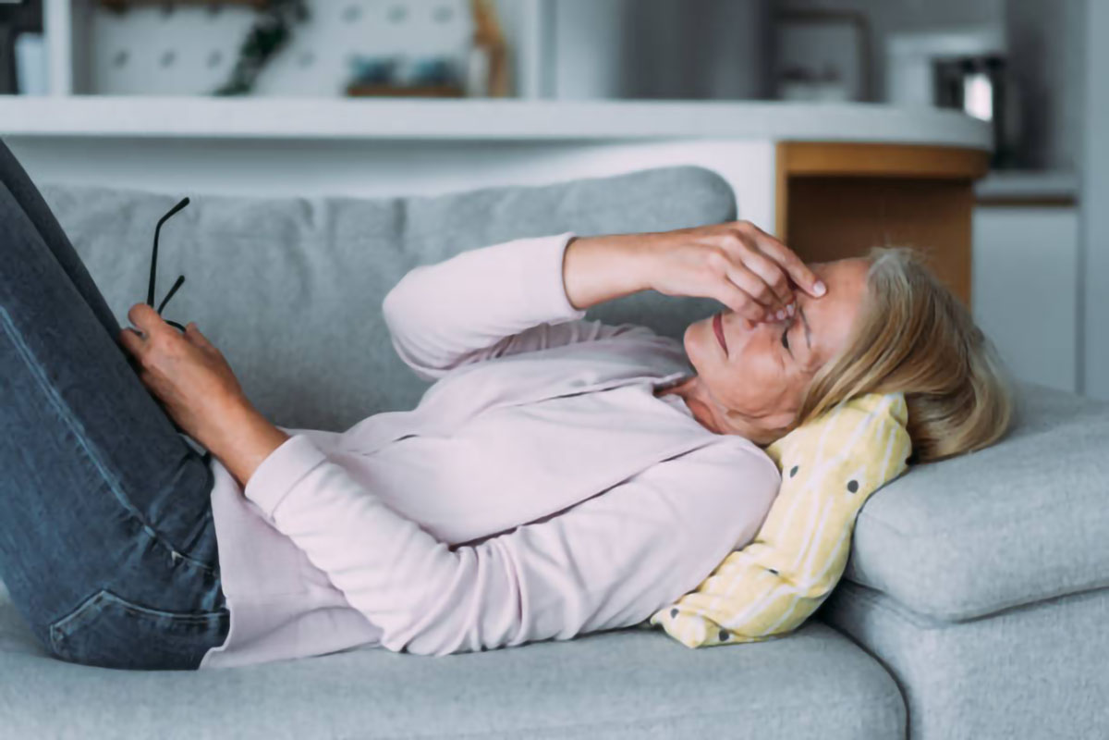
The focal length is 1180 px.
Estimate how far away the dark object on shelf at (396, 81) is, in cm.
334.8
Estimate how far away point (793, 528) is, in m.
1.223
